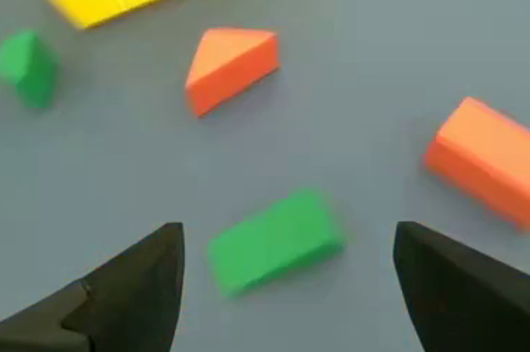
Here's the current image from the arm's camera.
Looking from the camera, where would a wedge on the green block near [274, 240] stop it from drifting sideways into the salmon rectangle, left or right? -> right
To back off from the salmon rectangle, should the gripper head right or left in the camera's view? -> left
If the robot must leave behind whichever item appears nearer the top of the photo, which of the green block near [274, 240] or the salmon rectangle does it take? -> the green block
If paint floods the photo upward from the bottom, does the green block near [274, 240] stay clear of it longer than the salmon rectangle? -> no
